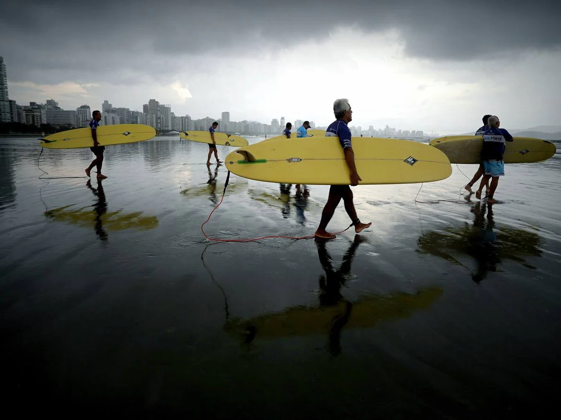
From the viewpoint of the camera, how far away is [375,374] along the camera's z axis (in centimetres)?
196

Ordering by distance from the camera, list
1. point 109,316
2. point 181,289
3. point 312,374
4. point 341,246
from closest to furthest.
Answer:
1. point 312,374
2. point 109,316
3. point 181,289
4. point 341,246

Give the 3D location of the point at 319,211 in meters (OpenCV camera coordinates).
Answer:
(0.87, 0.03, 6.62)

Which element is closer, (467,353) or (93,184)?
(467,353)

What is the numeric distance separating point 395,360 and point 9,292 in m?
3.66

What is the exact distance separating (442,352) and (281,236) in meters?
2.98

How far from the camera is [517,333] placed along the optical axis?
7.76ft

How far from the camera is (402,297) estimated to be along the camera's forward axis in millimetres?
2926

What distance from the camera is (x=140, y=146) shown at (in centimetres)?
3586

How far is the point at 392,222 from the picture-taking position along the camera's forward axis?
5.64m

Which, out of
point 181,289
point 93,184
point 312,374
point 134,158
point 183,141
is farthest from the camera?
point 183,141

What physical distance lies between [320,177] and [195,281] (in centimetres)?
261

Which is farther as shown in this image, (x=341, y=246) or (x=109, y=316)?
(x=341, y=246)

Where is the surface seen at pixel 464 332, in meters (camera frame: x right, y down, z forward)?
(1.49, 0.99, 2.37)

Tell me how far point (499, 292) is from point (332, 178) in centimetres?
265

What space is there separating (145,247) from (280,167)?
2.44 metres

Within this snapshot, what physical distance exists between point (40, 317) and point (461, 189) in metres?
10.6

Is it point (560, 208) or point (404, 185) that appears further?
point (404, 185)

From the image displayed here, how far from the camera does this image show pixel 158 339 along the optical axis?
7.69ft

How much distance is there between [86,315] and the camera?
2678 millimetres

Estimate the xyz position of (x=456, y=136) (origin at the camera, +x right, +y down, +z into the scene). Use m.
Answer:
(5.99, -2.48, 9.98)

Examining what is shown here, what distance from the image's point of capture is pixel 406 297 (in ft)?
9.66

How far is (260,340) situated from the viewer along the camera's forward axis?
7.57 feet
